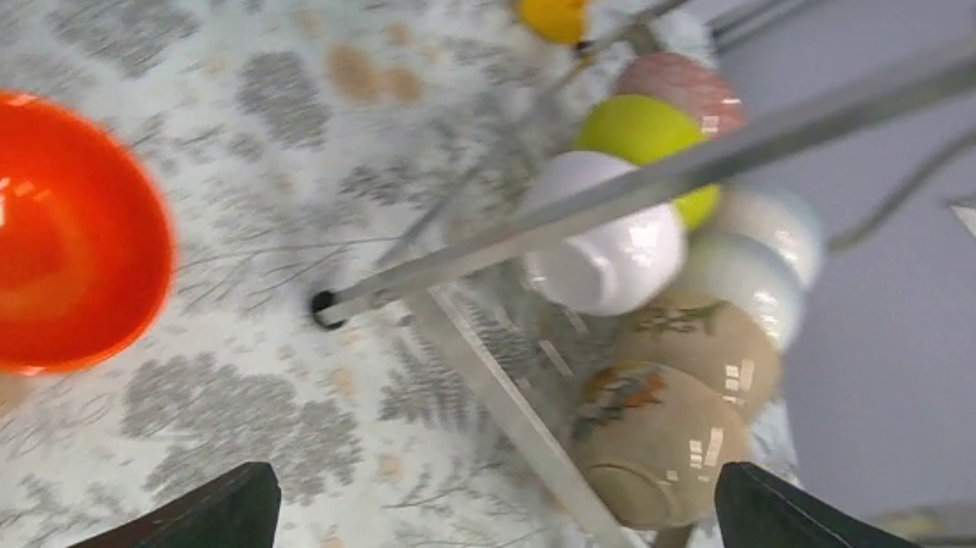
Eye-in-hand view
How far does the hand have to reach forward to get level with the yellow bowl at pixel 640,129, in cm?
35.7 cm.
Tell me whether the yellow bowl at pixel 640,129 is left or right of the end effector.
Right.
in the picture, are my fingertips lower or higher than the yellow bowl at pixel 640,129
Lower.
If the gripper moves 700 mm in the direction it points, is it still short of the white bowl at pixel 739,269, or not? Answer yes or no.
No.
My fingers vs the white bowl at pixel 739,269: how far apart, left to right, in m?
Right: 0.159 m.
